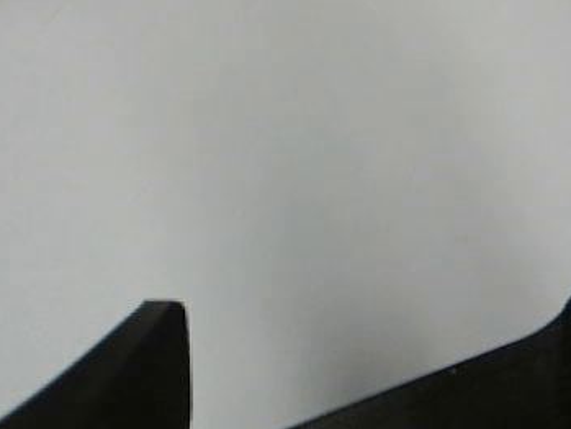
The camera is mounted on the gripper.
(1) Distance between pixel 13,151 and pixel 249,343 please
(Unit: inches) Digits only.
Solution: 5.3
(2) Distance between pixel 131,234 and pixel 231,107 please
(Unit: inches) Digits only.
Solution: 2.7
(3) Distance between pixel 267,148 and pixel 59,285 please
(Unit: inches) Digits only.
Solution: 4.0
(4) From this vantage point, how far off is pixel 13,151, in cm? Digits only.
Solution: 36.7
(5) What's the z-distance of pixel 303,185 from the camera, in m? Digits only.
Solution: 0.349
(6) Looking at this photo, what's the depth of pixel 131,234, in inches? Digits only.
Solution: 13.9
